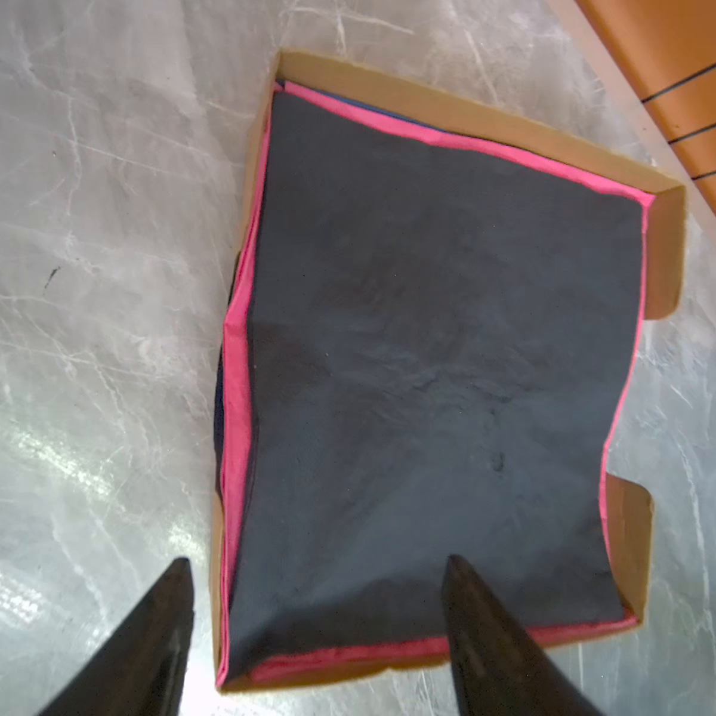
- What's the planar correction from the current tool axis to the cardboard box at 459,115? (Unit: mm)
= 56 right and 95 up
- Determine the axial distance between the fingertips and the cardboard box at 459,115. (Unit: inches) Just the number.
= 4.8
